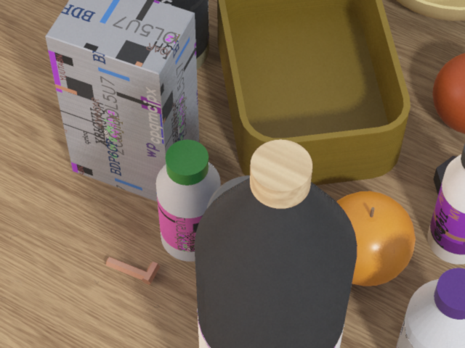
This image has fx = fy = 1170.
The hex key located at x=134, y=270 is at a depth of 877 mm.
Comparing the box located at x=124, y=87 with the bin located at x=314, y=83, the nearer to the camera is the box.
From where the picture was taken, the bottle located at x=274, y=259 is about 589 mm away.
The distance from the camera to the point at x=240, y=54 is 996 mm.
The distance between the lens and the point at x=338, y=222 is 612 mm.
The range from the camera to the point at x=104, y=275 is 882 mm.
